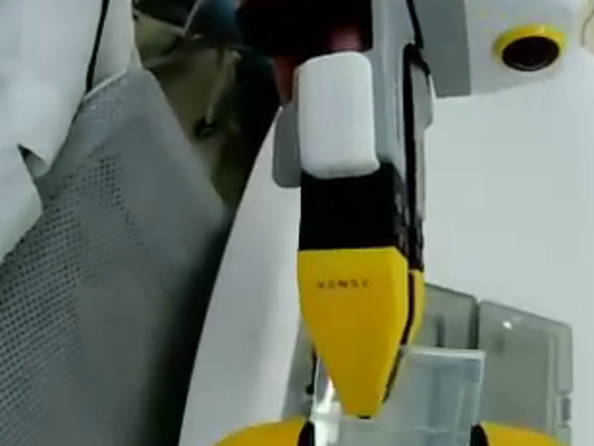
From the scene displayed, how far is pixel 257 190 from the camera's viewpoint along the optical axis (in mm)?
352

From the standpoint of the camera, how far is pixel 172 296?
29.3 cm

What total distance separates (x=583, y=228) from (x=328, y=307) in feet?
1.482

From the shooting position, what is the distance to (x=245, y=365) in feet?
0.940

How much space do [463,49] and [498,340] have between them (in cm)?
25.4

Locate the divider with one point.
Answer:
[421, 418]

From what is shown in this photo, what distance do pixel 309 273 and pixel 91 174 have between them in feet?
0.508

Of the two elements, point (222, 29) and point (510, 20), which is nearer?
point (510, 20)

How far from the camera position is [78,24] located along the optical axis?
14.4 centimetres

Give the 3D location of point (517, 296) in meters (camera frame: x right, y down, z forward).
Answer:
(0.212, 0.072, 0.349)

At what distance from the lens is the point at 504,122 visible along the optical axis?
457mm

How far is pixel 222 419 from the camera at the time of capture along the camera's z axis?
266 mm

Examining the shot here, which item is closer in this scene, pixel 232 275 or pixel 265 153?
pixel 232 275

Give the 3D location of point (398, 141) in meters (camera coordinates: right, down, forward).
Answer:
(0.027, -0.022, 0.107)

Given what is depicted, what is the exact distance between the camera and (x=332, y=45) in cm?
10.8

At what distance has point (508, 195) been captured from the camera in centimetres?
40.4

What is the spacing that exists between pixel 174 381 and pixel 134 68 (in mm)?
215
